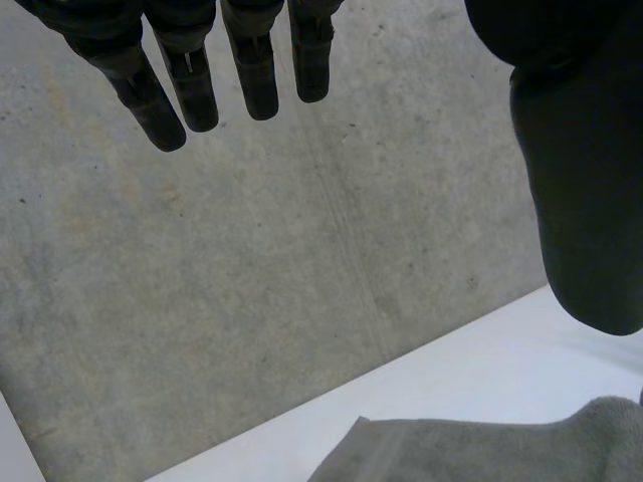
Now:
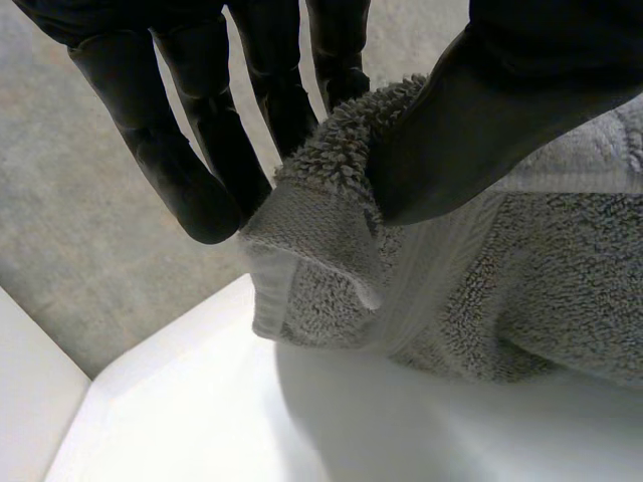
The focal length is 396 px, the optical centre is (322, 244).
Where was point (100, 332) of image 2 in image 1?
[94, 468]
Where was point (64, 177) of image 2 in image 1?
[106, 303]
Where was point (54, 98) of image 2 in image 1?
[119, 231]
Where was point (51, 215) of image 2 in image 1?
[82, 339]
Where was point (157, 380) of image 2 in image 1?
out of view
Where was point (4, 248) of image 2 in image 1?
[26, 365]
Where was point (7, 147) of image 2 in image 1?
[62, 269]
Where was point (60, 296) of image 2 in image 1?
[65, 423]
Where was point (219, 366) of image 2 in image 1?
out of view
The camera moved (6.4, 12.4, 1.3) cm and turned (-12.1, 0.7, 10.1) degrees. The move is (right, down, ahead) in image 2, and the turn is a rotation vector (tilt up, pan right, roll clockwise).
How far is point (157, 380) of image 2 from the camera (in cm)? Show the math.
Same point in image 1: out of view, so can't triangulate
Depth by eye ≈ 51.9 cm
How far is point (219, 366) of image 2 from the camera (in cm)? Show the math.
Same point in image 1: out of view, so can't triangulate
Depth by eye ≈ 46.6 cm
